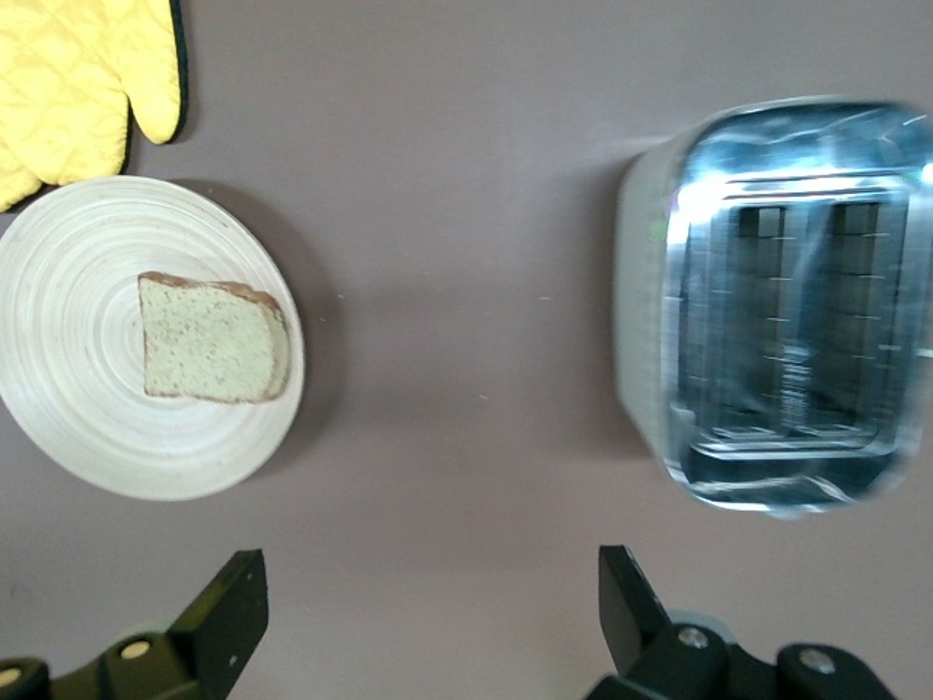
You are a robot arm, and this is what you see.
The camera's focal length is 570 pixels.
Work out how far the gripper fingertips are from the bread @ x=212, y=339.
~0.413 m
